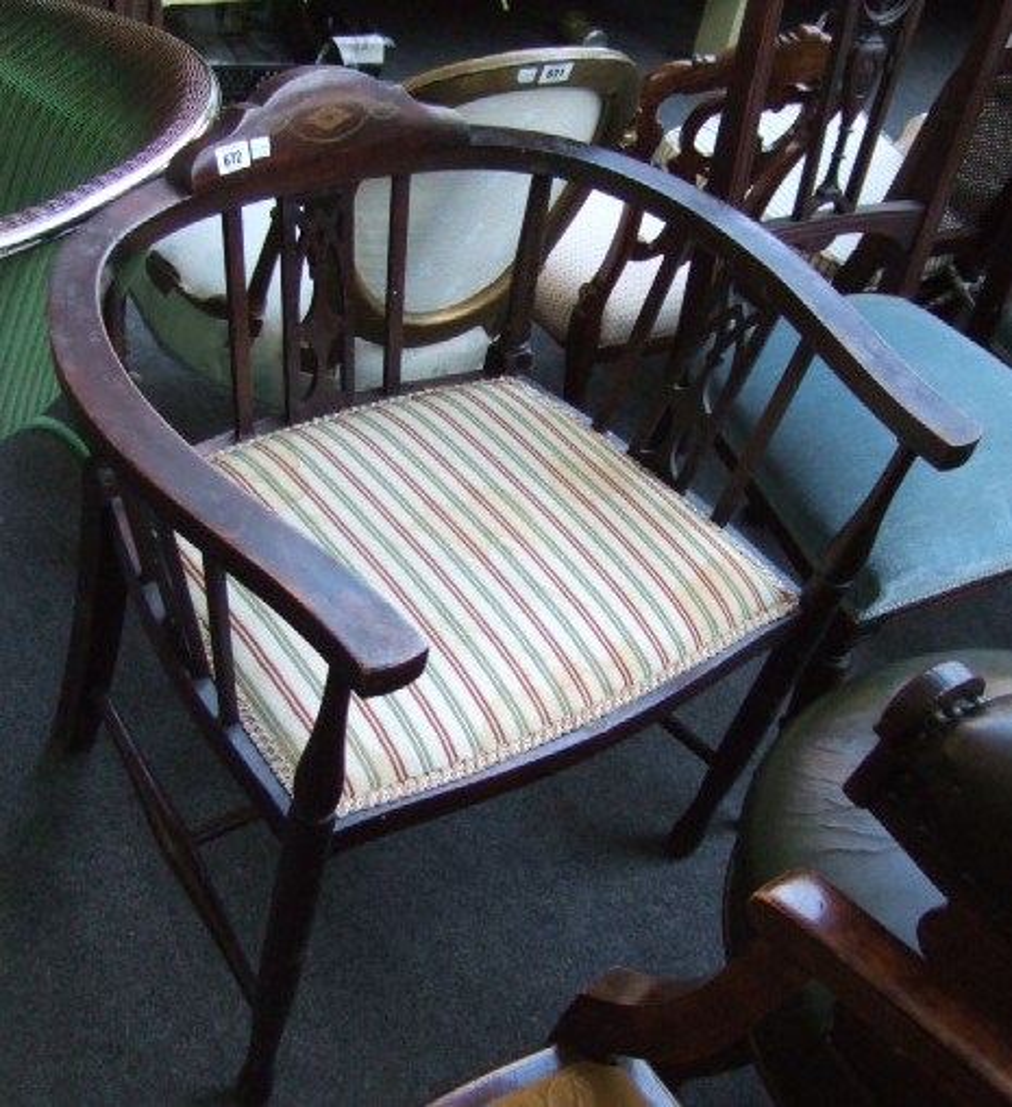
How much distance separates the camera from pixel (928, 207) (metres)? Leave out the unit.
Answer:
1.97
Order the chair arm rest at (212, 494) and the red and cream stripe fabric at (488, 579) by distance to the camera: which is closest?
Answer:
chair arm rest
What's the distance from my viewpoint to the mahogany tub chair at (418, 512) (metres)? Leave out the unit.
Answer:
1.61
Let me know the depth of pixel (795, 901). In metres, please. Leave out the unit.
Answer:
1.09
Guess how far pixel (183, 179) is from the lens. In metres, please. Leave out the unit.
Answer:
1.48
